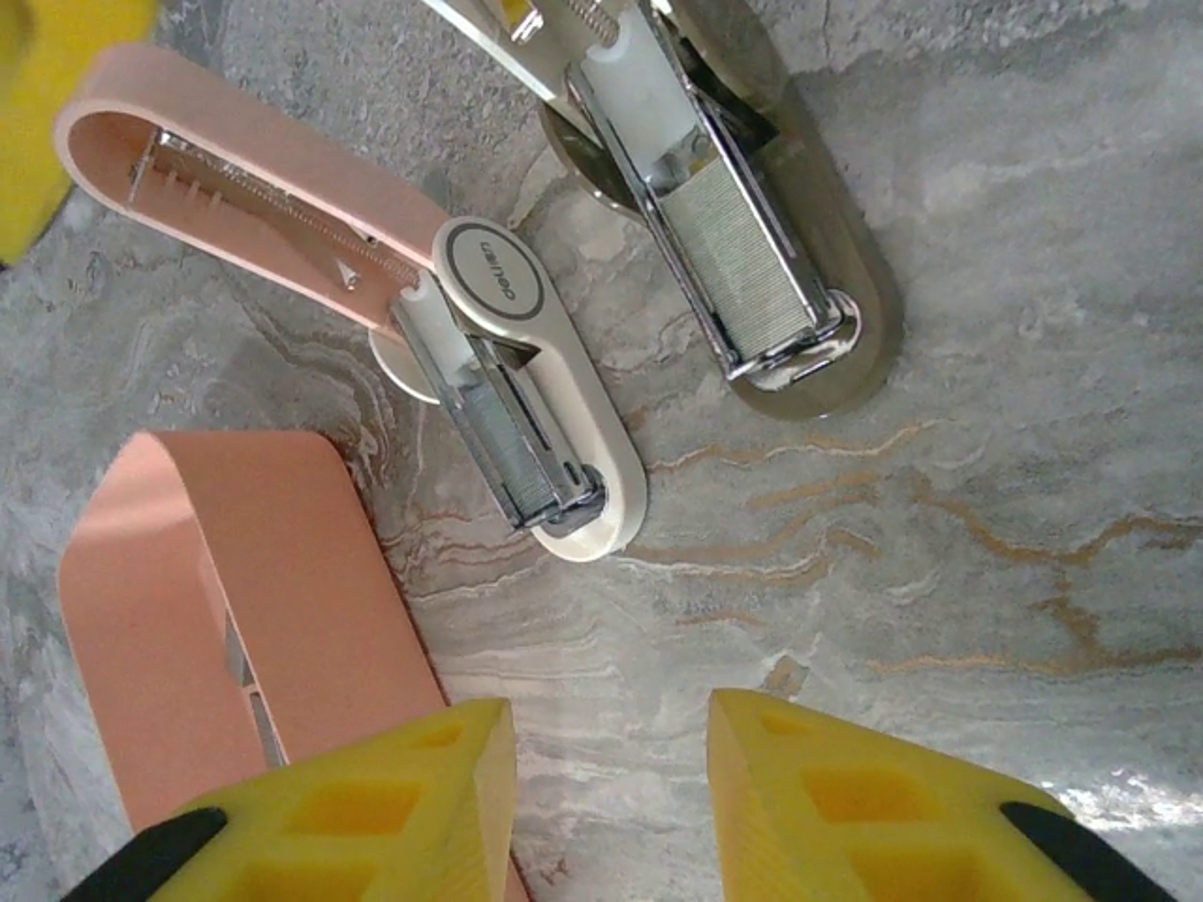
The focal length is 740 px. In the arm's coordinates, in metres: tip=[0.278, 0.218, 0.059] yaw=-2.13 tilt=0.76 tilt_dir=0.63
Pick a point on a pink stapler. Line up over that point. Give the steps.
Pink stapler: pixel (493, 356)
Where the gripper would land: (777, 622)
Gap right in the image ≈ -0.047 m
Gap up in the image ≈ 0.045 m
Image right, in the arm's axes = (cos(yaw), sin(yaw)) = (cos(-2.13), sin(-2.13)) = (-0.531, -0.848)
Image up, in the arm's axes = (-sin(yaw), cos(yaw)) = (0.848, -0.531)
Move = gap right × image right + gap up × image up = -0.047 × (-0.531, -0.848) + 0.045 × (0.848, -0.531) = (0.063, 0.016) m
Target = tip + move = (0.278, 0.218) + (0.063, 0.016) = (0.341, 0.234) m
Distance to move = √(0.063² + 0.016²) = 0.065 m
Lined up before moving (within 0.02 m)? 0.065 ≥ 0.02, so no
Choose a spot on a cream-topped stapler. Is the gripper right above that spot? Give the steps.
Cream-topped stapler: pixel (743, 228)
Where the gripper would land: (777, 622)
Gap right in the image ≈ 0.003 m
Gap up in the image ≈ 0.063 m
Image right, in the arm's axes = (cos(yaw), sin(yaw)) = (cos(-2.13), sin(-2.13)) = (-0.531, -0.848)
Image up, in the arm's axes = (-sin(yaw), cos(yaw)) = (0.848, -0.531)
Move = gap right × image right + gap up × image up = 0.003 × (-0.531, -0.848) + 0.063 × (0.848, -0.531) = (0.052, -0.036) m
Target = tip + move = (0.278, 0.218) + (0.052, -0.036) = (0.330, 0.182) m
Distance to move = √(0.052² + (-0.036)²) = 0.063 m
Lined up (within 0.02 m)? 0.063 ≥ 0.02, so no
